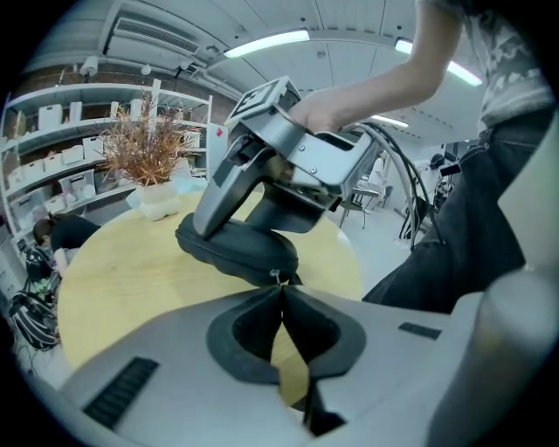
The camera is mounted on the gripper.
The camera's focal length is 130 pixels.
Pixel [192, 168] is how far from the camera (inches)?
74.7 in.

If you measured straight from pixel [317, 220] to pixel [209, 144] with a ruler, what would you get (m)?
2.693 m.

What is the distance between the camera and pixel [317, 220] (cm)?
15.5 cm.

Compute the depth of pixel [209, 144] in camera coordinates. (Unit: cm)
201.6 cm.

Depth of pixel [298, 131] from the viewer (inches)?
4.1 in.

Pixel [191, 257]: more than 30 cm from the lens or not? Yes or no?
No.

